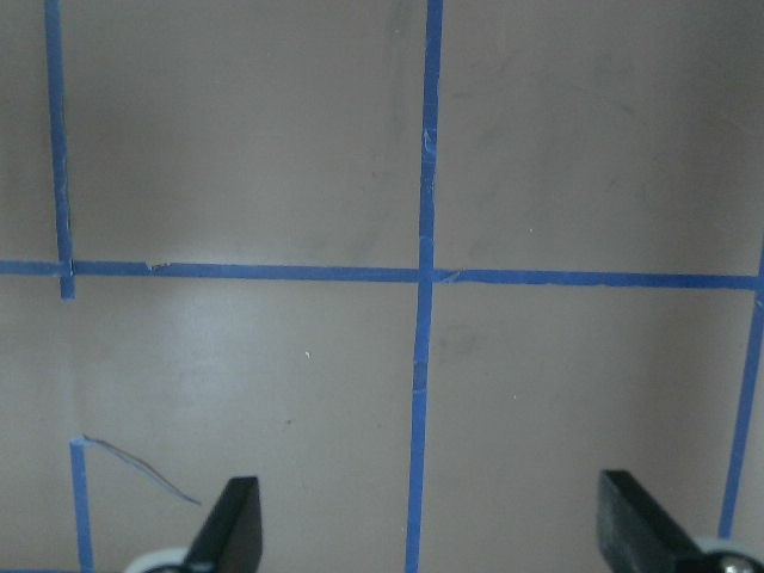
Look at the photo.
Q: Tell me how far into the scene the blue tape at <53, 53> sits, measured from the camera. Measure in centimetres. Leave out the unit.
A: 35.4
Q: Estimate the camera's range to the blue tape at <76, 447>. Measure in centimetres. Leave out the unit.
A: 40.2
